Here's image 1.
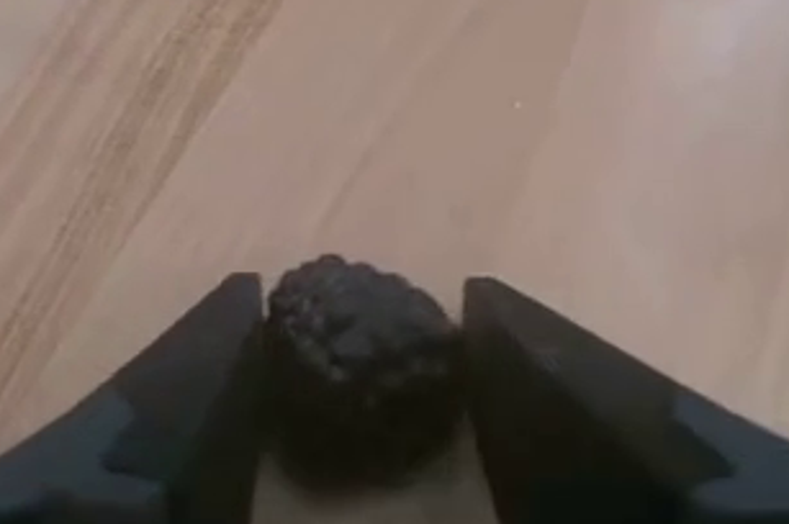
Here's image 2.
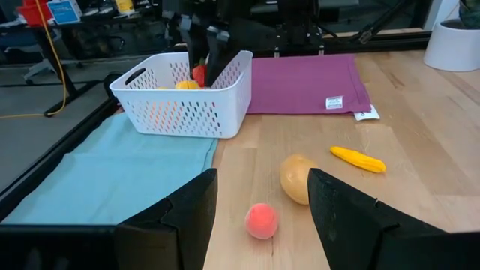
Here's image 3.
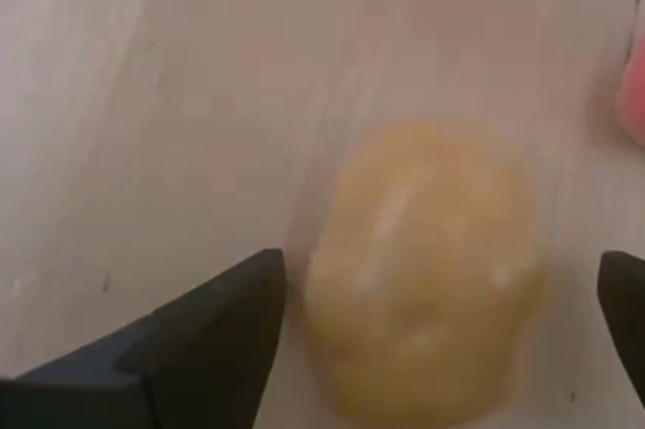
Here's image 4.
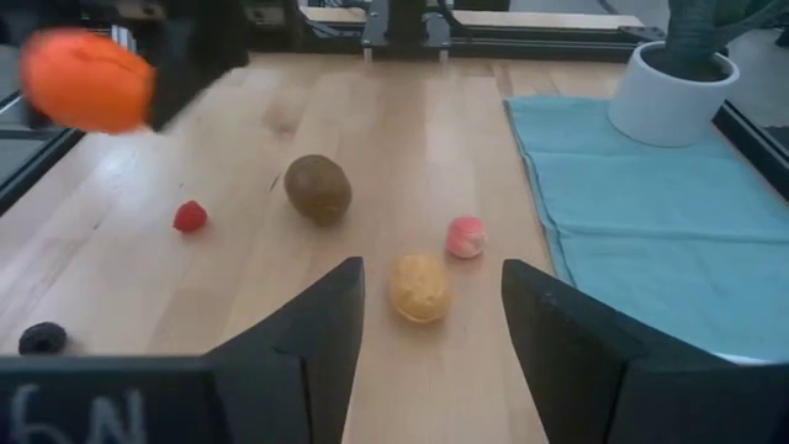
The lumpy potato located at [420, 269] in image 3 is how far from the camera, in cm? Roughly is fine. The z-distance from the camera to the lumpy potato located at [420, 269] in image 3 is 10cm.
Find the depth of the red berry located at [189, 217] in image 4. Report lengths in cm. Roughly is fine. The red berry located at [189, 217] in image 4 appears at a camera distance of 33cm.
